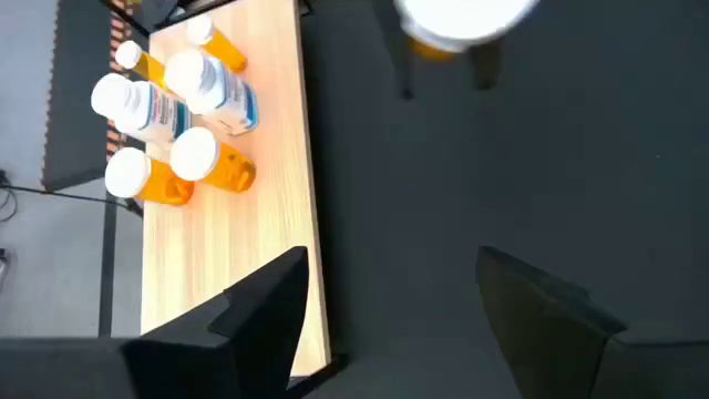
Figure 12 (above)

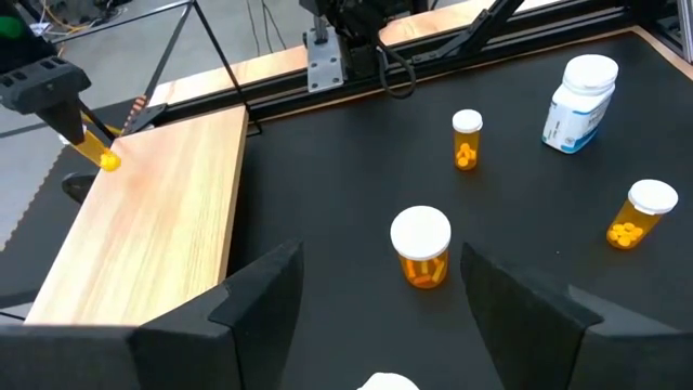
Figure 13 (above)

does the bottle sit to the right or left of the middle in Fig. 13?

Right

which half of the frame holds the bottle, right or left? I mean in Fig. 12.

Left

